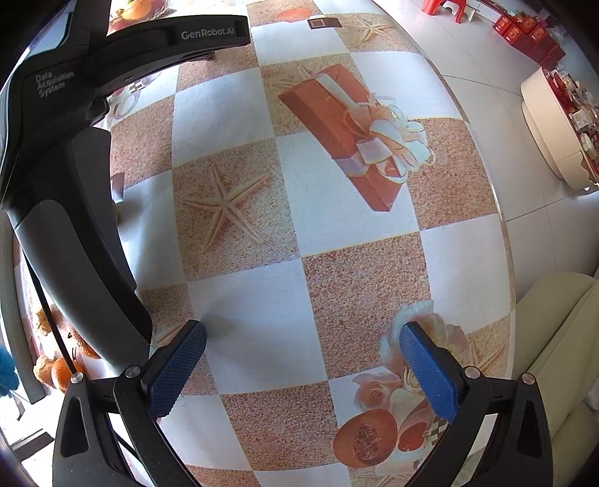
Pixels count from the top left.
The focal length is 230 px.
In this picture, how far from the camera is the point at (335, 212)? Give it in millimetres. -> about 129 mm
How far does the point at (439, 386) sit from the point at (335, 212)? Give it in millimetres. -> about 103 mm
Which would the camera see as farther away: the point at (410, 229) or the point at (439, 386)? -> the point at (410, 229)
